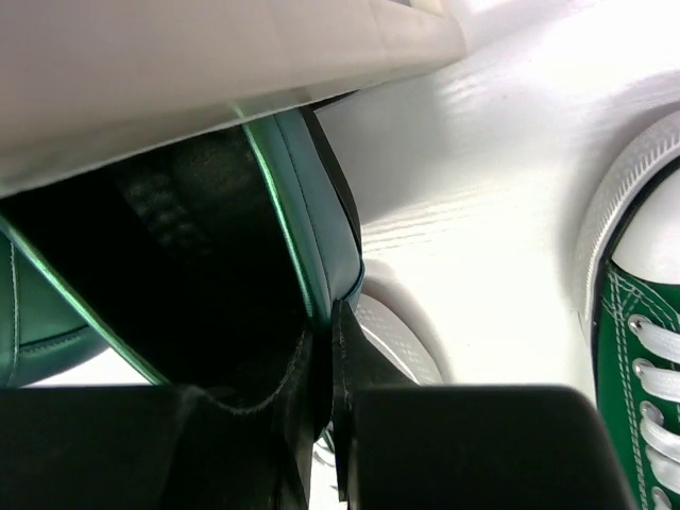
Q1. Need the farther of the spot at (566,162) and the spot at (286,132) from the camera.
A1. the spot at (566,162)

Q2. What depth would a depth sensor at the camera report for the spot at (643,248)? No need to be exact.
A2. about 153 millimetres

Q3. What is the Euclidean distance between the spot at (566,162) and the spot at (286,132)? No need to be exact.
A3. about 138 millimetres

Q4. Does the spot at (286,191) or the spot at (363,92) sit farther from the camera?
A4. the spot at (363,92)

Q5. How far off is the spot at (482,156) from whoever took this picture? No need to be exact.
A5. about 196 millimetres

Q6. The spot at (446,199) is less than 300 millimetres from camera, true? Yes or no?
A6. yes

